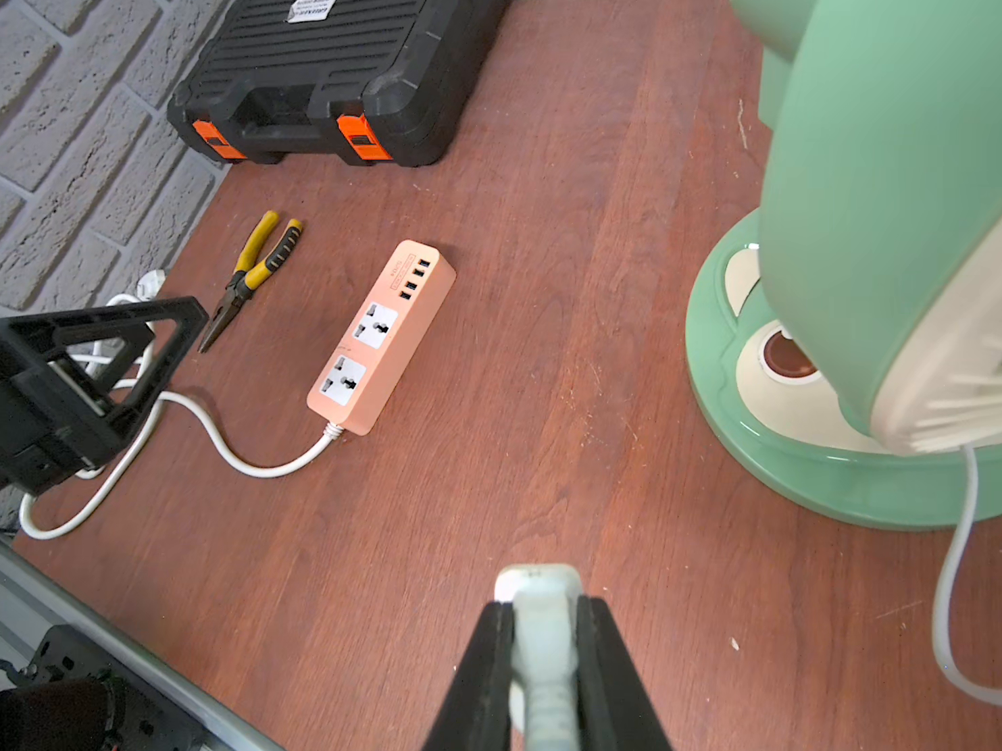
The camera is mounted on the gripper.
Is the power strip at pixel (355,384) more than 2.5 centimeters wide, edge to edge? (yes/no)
yes
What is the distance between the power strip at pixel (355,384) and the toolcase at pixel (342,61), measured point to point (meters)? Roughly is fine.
0.33
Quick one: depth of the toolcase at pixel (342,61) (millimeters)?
469
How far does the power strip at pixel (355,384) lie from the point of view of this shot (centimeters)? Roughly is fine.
37
